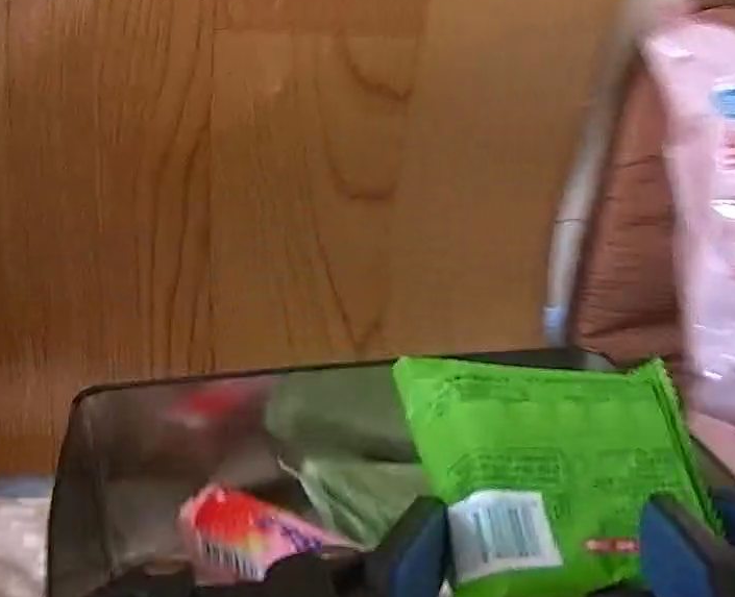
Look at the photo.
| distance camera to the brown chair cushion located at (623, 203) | 38.9 cm |
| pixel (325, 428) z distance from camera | 28.2 cm |
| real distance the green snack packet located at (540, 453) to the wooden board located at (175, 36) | 23.6 cm |
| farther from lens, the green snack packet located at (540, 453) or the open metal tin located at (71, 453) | the open metal tin |
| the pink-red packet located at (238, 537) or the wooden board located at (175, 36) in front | the pink-red packet |
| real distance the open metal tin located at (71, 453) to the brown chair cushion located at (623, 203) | 29.4 cm |
